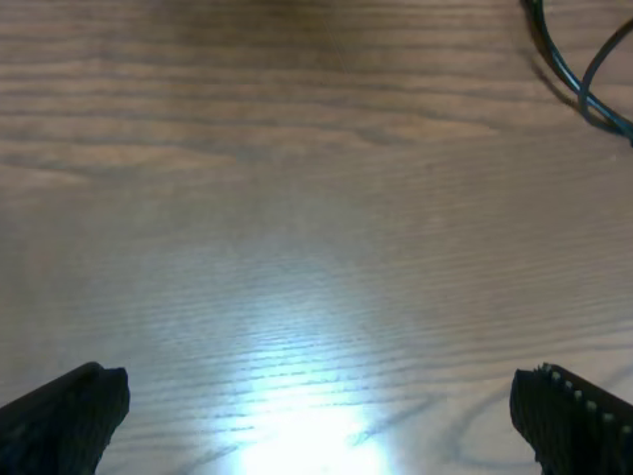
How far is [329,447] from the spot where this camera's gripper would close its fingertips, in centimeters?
23.3

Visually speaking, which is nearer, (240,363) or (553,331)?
(240,363)

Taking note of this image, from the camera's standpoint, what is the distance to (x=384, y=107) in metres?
0.28

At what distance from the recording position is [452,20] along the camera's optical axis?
0.28 m

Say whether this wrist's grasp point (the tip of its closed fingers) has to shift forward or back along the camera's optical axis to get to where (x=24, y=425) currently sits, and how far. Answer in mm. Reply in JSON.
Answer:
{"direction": "back", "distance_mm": 25}

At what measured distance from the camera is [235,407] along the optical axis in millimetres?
285

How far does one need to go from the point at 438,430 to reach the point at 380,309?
10.4 centimetres

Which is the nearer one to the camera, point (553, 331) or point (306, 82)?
point (306, 82)

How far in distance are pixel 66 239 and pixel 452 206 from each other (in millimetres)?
249

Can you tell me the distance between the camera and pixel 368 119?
0.28 metres

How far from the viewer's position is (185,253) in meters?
0.27

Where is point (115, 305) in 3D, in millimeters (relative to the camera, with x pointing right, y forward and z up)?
(-125, 267, -42)

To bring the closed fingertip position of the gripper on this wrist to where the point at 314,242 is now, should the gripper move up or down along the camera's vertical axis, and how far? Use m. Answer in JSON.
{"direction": "up", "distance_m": 0.031}

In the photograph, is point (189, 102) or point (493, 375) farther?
point (493, 375)

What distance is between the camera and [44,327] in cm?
26.2

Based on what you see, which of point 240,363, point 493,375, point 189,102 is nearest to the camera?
point 189,102

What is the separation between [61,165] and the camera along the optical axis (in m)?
0.26

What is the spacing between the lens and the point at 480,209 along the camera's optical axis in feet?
0.98

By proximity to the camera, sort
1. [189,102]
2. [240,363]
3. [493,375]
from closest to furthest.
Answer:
[189,102]
[240,363]
[493,375]

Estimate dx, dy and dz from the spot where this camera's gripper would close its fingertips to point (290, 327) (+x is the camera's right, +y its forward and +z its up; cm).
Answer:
(-1.8, 19.1, -2.6)

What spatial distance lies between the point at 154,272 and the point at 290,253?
0.09m

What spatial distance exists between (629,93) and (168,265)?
34.8 centimetres

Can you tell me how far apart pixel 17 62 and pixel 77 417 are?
245 millimetres

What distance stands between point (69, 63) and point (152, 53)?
0.05m

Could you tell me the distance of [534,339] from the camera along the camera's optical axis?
315mm

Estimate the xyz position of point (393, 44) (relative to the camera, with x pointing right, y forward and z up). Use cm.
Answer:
(5.0, 27.8, 12.6)

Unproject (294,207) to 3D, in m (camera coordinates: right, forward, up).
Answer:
(-0.014, 0.278, 0.019)
